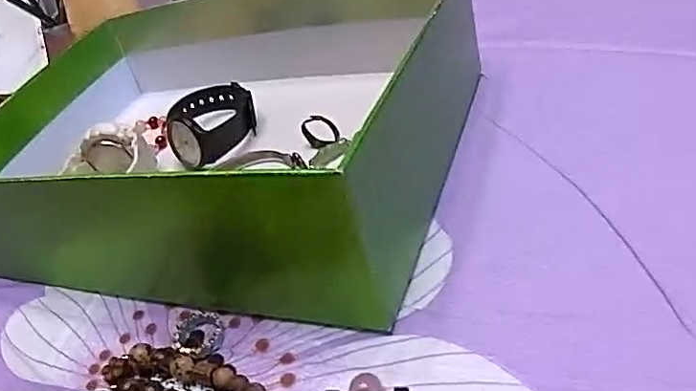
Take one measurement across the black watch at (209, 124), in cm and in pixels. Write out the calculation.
Actual span ≈ 5.4 cm
Opposite edges: (168, 143), (253, 105)
Span in the image = √((253 - 168)² + (143 - 105)²) = 93 px
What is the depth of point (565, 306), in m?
0.209
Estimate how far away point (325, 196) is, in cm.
17.5
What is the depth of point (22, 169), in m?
0.340
